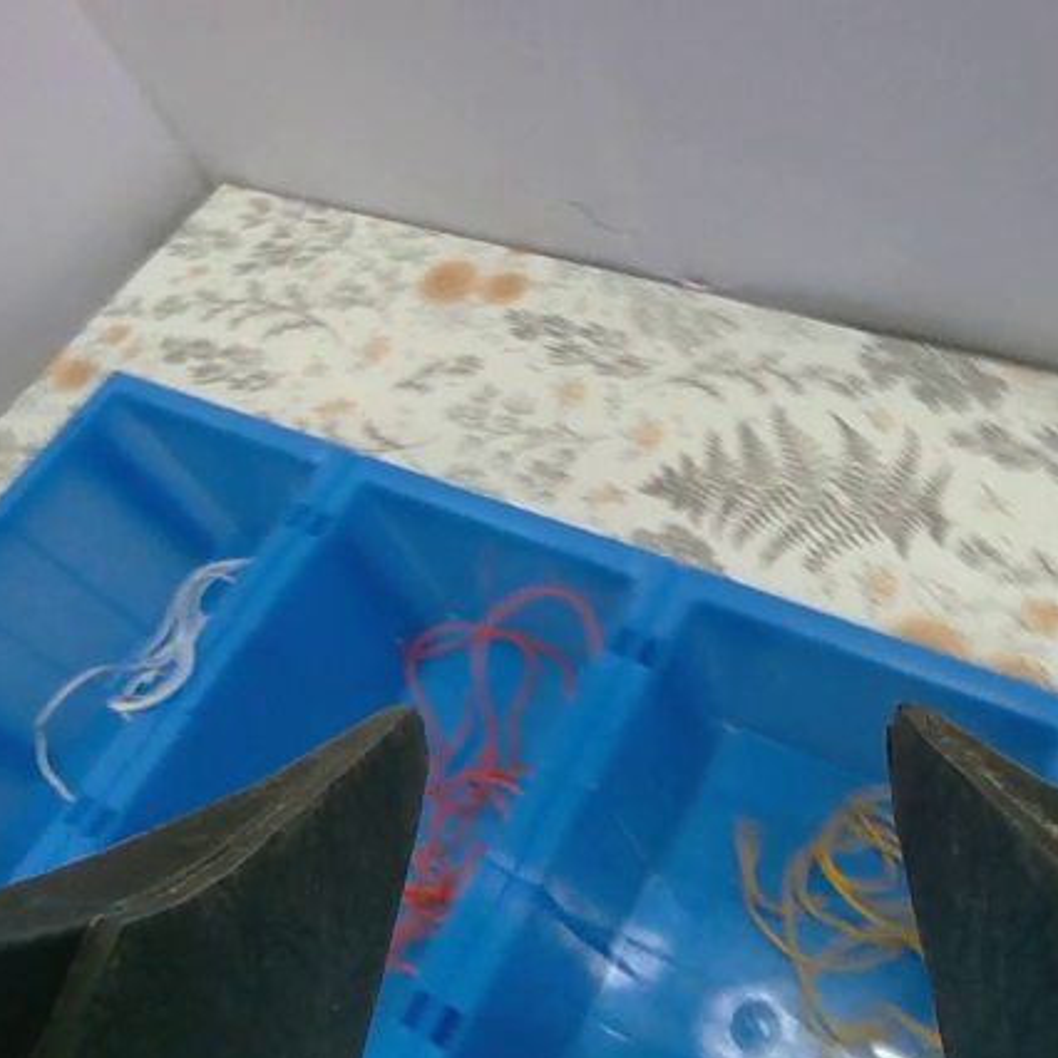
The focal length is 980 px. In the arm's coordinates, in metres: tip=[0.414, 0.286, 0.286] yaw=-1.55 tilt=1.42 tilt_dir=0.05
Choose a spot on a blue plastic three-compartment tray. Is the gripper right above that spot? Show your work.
Blue plastic three-compartment tray: pixel (594, 1031)
Where the gripper would land: (789, 1011)
Error right in the picture ≈ -0.076 m
Error up in the picture ≈ -0.006 m
Picture right, in the arm's axes = (cos(yaw), sin(yaw)) = (cos(-1.55), sin(-1.55)) = (0.021, -1.000)
Picture up, in the arm's axes = (-sin(yaw), cos(yaw)) = (1.000, 0.021)
Move = error right * picture right + error up * picture up = -0.076 * (0.021, -1.000) + (-0.006) * (1.000, 0.021) = (-0.008, 0.076) m
New position = tip + move = (0.414, 0.286) + (-0.008, 0.076) = (0.406, 0.362) m
Distance to move = sqrt((-0.008)^2 + 0.076^2) = 0.076 m
Lined up (within 0.02 m)? 0.076 >= 0.02, so no
